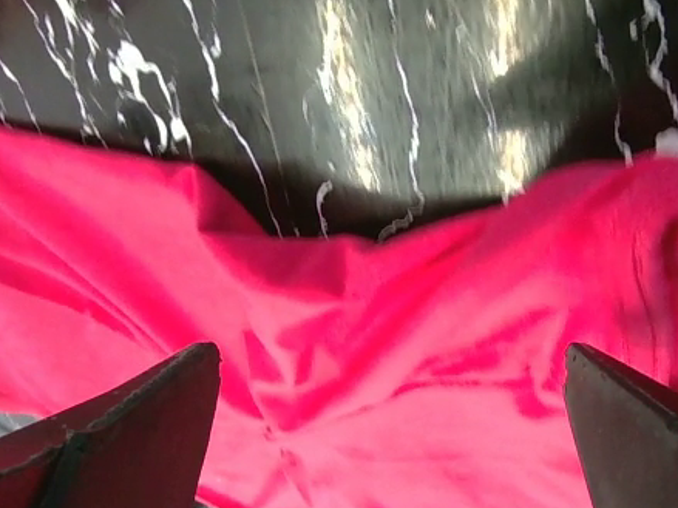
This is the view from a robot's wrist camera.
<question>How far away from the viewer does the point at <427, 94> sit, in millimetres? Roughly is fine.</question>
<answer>175</answer>
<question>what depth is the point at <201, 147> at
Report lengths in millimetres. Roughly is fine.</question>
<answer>245</answer>
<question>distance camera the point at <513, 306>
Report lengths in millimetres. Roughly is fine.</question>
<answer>166</answer>
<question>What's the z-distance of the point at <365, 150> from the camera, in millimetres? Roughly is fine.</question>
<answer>199</answer>
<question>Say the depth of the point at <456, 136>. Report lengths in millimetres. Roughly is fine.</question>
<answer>177</answer>
